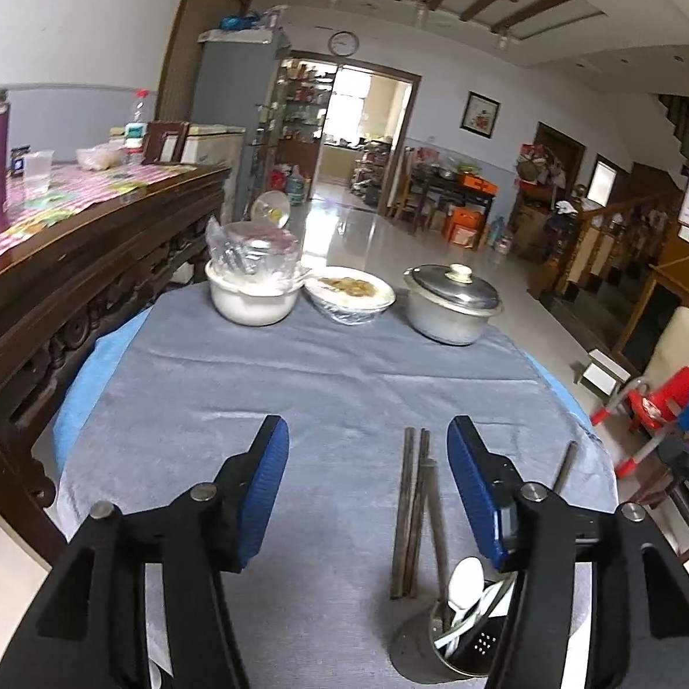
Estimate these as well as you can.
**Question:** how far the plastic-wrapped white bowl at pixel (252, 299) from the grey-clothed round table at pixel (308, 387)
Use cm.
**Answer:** around 17.6cm

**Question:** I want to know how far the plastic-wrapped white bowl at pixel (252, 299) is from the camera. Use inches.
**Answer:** around 22.3in

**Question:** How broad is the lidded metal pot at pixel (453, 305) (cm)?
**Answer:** around 19.7cm

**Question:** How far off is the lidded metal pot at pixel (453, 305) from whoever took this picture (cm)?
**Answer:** around 65.8cm

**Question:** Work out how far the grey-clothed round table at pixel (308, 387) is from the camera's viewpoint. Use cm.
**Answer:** around 51.1cm

